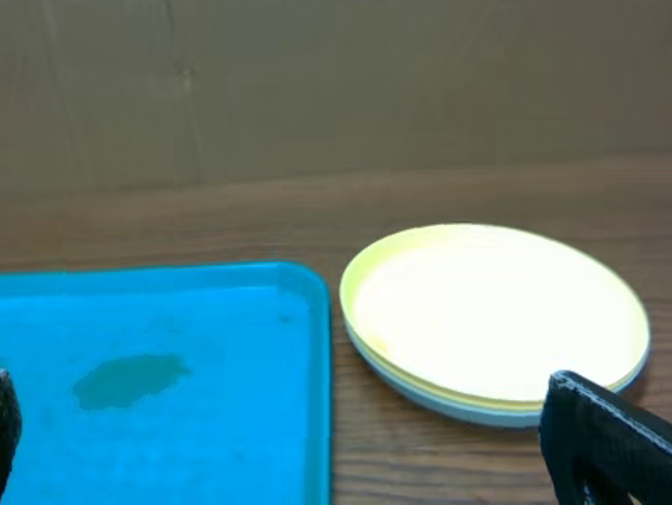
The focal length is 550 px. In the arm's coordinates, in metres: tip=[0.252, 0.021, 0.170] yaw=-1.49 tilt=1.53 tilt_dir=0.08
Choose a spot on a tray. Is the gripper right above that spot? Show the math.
Tray: at (168, 360)
Where the gripper would land: below the picture
Offset right in the picture ~ -0.097 m
Offset up in the picture ~ 0.217 m
Picture right, in the arm's axes = (cos(yaw), sin(yaw)) = (cos(-1.49), sin(-1.49)) = (0.081, -0.997)
Picture up, in the arm's axes = (-sin(yaw), cos(yaw)) = (0.997, 0.081)
Move = offset right * picture right + offset up * picture up = -0.097 * (0.081, -0.997) + 0.217 * (0.997, 0.081) = (0.208, 0.114) m
Target = tip + move = (0.252, 0.021) + (0.208, 0.114) = (0.460, 0.135) m
Distance to move = sqrt(0.208**2 + 0.114**2) = 0.237 m
Lined up (within 0.02 m)? 0.237 >= 0.02, so no
